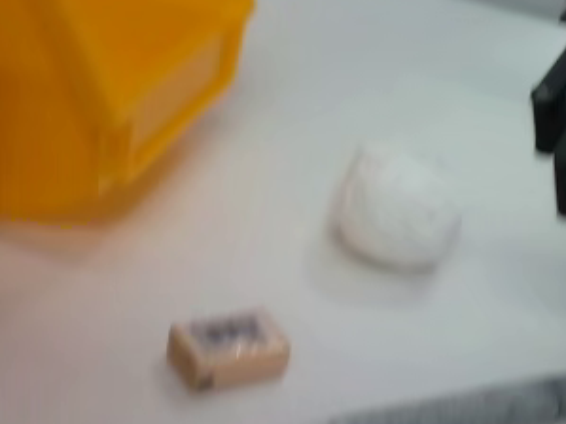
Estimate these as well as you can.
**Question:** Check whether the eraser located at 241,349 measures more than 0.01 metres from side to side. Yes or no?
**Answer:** yes

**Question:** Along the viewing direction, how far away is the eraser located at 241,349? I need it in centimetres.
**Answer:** That's 36.4 centimetres.

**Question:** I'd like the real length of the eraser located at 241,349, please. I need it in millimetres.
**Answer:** around 36 millimetres

